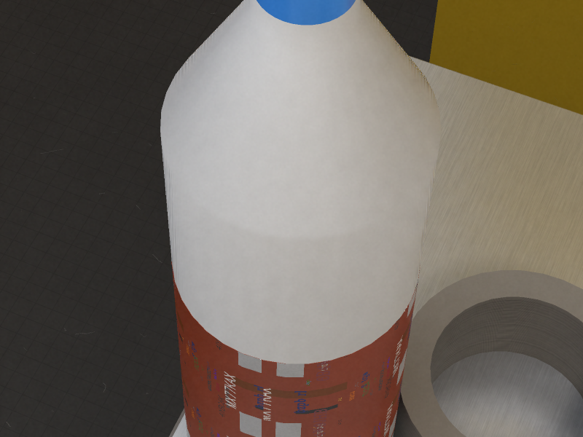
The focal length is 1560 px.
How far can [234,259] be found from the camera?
0.483 metres

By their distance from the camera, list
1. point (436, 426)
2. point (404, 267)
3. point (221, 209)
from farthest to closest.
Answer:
point (436, 426)
point (404, 267)
point (221, 209)

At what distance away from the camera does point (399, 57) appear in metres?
0.468

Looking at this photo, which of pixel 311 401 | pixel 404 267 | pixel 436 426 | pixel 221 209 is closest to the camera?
pixel 221 209

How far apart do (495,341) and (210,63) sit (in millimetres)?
286

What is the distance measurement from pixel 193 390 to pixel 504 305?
15.8 centimetres

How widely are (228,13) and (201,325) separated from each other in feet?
3.759

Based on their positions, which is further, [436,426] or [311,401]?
[436,426]

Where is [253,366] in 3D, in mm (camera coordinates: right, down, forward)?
(-13, 51, 535)

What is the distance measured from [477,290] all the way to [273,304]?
194mm

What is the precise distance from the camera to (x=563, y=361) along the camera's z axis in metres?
0.696

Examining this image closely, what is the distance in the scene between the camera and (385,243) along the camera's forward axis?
483 millimetres

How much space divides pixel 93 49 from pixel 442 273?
3.127 feet

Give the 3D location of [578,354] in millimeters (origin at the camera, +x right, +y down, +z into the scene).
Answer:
(126, 59, 681)

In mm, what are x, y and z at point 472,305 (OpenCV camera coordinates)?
(77, 37, 667)

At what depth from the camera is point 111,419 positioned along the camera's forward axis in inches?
54.45

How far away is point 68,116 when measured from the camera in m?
1.572

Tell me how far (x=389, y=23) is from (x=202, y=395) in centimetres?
110.9

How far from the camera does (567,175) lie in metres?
0.766

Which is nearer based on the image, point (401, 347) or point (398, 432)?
point (401, 347)

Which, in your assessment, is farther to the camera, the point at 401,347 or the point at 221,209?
the point at 401,347

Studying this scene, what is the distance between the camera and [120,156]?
154.5cm

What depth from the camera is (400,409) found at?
650 millimetres
